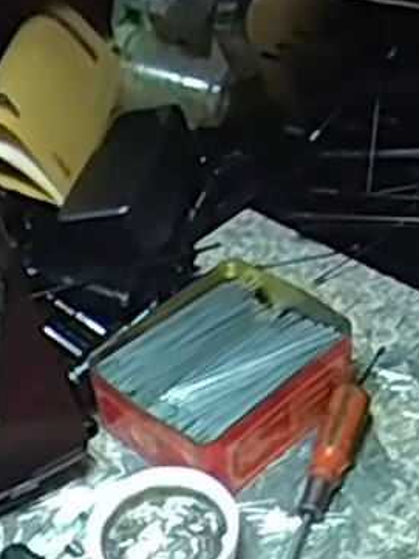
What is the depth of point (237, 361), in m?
0.553
